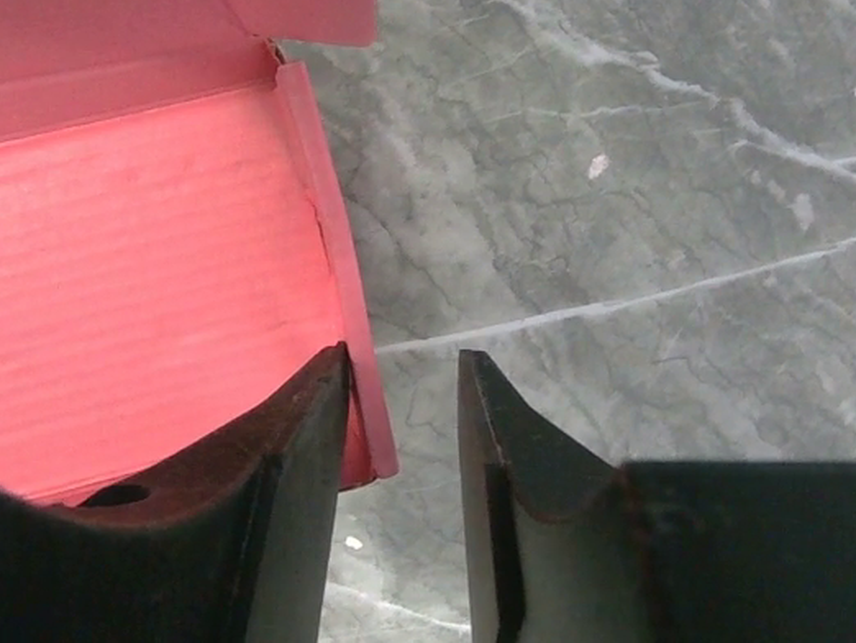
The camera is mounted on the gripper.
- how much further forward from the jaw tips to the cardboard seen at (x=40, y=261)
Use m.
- The cardboard seen at (x=40, y=261): 0.013 m.
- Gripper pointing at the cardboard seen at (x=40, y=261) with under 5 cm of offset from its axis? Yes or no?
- no
